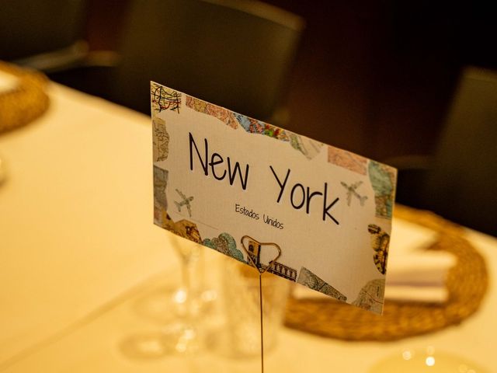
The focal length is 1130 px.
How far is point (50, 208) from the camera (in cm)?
175.2
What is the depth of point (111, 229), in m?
1.698
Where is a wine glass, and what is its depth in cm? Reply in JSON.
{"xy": [175, 308], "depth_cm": 151.6}
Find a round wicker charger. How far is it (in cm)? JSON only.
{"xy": [397, 311], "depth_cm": 148.2}
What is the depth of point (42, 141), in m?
1.977
